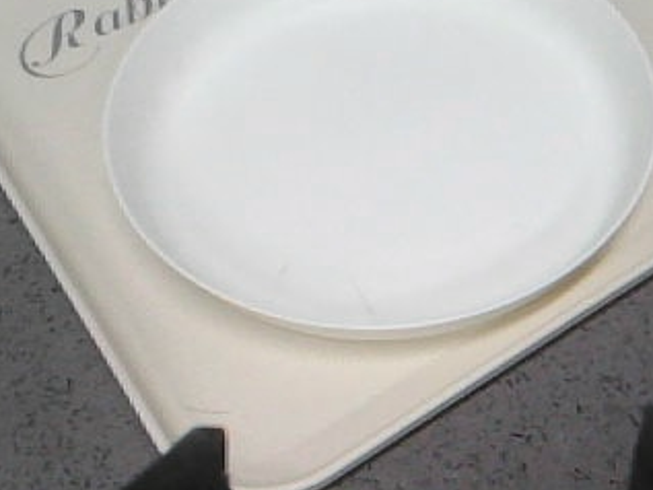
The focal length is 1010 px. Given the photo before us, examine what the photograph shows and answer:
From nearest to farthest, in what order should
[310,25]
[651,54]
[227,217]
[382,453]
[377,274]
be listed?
[382,453], [377,274], [227,217], [651,54], [310,25]

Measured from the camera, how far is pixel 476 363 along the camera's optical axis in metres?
0.296

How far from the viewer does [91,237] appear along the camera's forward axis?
34.1 cm

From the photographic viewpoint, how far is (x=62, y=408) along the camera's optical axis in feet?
1.003

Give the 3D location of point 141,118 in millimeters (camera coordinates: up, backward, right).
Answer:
(43, -355, -62)

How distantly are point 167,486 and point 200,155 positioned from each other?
263mm

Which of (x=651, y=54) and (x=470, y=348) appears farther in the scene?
(x=651, y=54)

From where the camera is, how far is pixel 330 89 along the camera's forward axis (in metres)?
0.368

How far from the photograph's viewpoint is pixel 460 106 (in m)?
0.357

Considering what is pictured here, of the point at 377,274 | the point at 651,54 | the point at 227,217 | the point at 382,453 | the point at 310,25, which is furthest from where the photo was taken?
the point at 310,25

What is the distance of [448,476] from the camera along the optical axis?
27.8 centimetres

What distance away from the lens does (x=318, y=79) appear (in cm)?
37.2

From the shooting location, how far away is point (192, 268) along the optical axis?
320 mm

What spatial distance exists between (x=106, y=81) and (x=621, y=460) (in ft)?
0.753

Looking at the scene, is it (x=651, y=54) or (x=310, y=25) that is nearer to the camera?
(x=651, y=54)

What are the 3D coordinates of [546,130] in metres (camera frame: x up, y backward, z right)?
(0.040, -0.345, 0.076)

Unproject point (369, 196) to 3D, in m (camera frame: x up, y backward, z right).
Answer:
(0.016, -0.337, 0.014)

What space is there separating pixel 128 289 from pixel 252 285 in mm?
39

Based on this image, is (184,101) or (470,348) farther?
(184,101)

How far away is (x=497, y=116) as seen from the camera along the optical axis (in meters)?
0.351

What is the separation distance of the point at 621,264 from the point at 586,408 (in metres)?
0.051

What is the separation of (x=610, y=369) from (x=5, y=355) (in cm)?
18.2

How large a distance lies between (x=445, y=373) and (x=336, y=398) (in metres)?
0.033
